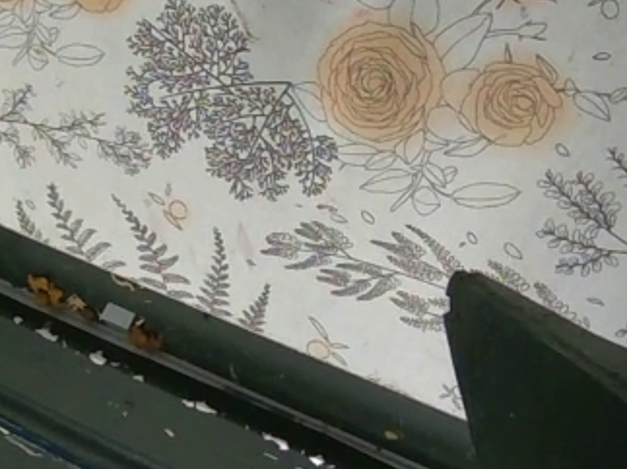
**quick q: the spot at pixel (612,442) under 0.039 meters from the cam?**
No.

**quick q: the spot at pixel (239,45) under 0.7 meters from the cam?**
Yes.

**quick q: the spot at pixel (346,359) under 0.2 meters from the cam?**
No.

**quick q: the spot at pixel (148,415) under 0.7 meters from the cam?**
Yes.

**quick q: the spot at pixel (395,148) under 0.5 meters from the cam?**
Yes.

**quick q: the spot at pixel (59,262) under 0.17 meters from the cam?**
No.

